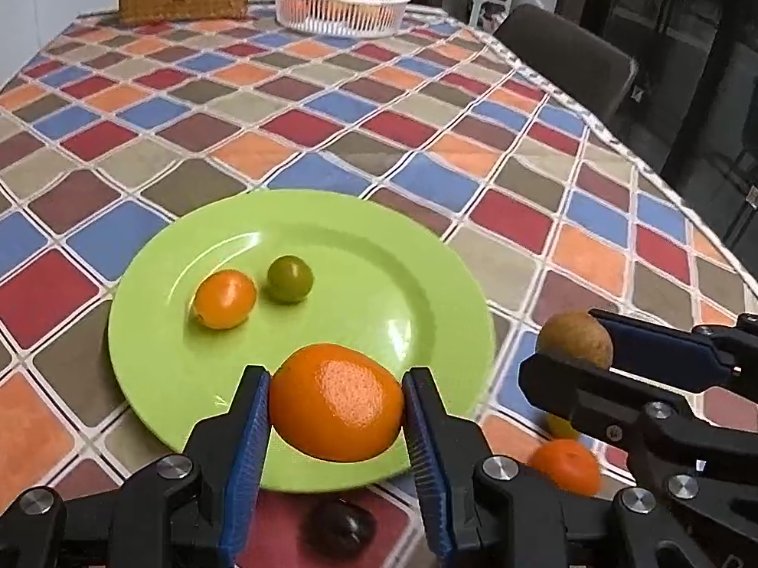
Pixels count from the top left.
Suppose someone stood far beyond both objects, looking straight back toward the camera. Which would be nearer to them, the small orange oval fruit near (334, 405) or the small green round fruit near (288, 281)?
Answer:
the small green round fruit
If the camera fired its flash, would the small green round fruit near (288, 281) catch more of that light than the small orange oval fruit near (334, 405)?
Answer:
no
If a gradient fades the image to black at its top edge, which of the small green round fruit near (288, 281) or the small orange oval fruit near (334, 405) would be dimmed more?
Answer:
the small green round fruit
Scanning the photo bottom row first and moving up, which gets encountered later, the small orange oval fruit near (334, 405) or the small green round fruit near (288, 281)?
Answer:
the small green round fruit
